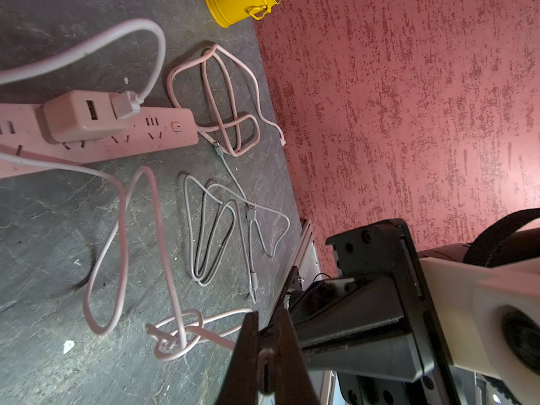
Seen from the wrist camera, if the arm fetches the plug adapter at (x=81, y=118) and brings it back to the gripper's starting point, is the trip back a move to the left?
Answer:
No.
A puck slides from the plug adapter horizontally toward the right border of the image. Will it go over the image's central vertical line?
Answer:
Yes.
